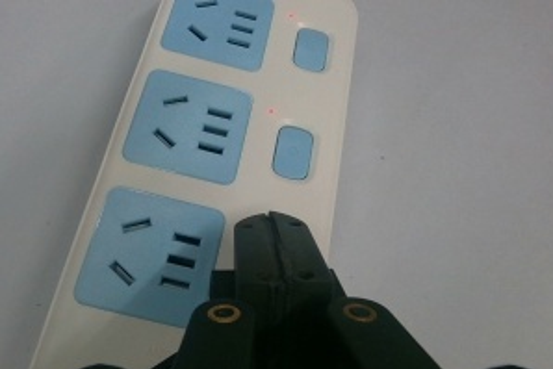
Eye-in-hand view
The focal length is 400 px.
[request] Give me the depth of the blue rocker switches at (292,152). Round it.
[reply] 5 inches.
